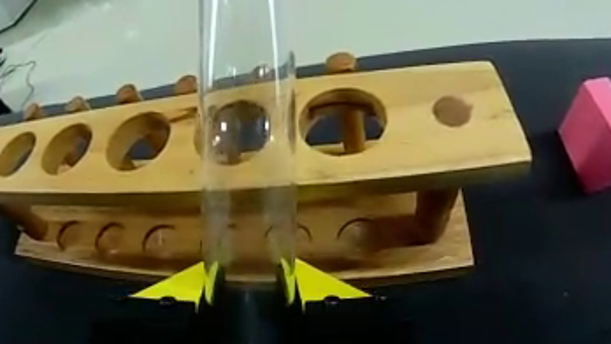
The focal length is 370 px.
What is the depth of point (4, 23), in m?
2.796
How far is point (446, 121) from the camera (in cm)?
8.2
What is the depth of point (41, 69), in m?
2.031
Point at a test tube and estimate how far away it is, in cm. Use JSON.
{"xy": [246, 64], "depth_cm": 9.1}
